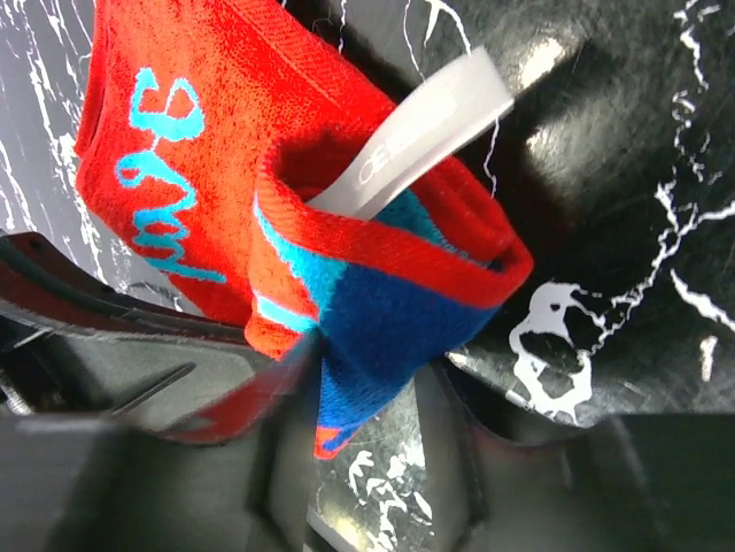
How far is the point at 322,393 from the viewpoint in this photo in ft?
0.45

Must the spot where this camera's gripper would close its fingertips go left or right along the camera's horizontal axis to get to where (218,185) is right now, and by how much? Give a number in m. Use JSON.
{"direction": "left", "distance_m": 0.052}

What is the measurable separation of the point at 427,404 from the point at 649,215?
0.07 m

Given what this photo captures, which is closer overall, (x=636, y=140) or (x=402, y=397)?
(x=636, y=140)

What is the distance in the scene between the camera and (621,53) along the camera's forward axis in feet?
0.29

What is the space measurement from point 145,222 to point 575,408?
0.18 m

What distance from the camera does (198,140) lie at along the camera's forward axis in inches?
6.02

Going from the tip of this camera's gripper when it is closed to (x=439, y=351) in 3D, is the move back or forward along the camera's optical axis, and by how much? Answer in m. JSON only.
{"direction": "back", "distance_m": 0.031}

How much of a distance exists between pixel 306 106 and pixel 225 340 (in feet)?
0.32

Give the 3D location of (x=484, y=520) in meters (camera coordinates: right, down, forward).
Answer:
(0.016, 0.034, 0.064)

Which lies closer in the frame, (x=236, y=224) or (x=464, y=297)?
(x=464, y=297)

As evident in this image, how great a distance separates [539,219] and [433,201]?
29 mm

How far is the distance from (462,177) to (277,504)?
3.04 inches

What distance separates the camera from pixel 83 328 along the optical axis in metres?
0.15

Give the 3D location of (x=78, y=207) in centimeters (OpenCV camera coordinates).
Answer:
(-19.8, -5.0, 30.1)

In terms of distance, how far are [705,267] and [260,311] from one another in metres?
0.12

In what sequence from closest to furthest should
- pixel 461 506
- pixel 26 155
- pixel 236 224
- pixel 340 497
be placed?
pixel 461 506 < pixel 236 224 < pixel 340 497 < pixel 26 155

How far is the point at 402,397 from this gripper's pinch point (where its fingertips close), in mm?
36

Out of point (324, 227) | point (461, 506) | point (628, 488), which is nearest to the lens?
point (628, 488)

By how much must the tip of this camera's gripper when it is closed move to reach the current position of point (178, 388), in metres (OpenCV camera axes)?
(-0.071, 0.021, 0.019)

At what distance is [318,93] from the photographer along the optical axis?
0.381 feet

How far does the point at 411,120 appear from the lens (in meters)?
0.09

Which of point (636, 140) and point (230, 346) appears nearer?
point (636, 140)

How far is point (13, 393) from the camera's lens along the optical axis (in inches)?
5.78

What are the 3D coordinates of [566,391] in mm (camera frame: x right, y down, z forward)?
(55, 31, 126)

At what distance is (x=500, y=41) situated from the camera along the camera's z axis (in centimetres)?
10.1

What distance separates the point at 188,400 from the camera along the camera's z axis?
17.1 centimetres
